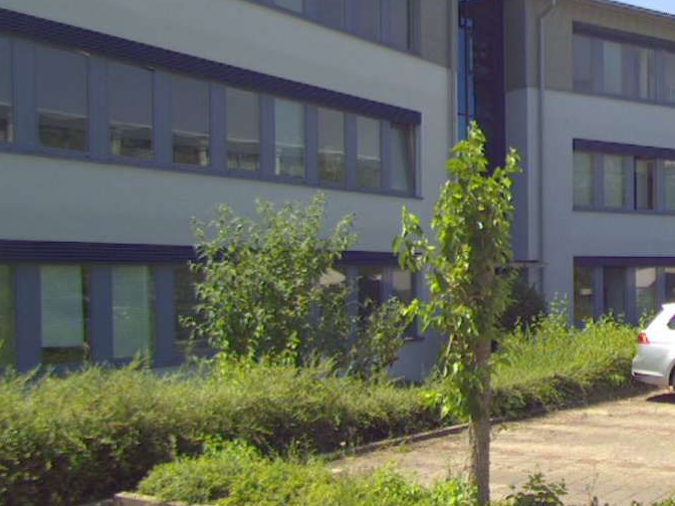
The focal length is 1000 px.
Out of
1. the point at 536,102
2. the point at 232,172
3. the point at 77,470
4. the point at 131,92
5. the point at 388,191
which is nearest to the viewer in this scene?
the point at 77,470

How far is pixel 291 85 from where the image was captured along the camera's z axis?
20.4 m

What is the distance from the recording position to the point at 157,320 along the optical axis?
18000 mm

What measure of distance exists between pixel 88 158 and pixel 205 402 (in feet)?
31.8

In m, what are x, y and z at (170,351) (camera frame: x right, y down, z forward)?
(-2.75, 1.65, 18.21)

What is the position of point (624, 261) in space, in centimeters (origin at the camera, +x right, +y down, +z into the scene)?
(826, 20, 2804)

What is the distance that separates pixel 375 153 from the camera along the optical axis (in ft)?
75.8

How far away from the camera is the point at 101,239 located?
1706 centimetres

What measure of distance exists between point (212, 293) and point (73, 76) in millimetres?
7025

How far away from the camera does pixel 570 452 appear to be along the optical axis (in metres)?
9.08

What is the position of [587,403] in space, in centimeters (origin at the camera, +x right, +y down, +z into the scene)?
(330, 193, 1291)

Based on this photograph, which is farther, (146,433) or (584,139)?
(584,139)

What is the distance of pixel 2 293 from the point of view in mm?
16007

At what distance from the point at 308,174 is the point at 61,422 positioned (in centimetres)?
1414

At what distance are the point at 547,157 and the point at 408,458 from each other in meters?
19.4

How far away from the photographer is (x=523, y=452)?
9.04 meters

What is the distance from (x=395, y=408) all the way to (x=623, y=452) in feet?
7.75

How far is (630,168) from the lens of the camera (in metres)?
28.5

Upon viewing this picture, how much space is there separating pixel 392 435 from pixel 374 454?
2.50ft

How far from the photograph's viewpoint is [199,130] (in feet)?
62.3

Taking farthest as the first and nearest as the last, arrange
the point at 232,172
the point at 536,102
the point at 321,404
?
1. the point at 536,102
2. the point at 232,172
3. the point at 321,404

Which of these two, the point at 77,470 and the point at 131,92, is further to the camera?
the point at 131,92

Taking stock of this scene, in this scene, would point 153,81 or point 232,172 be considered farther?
point 232,172
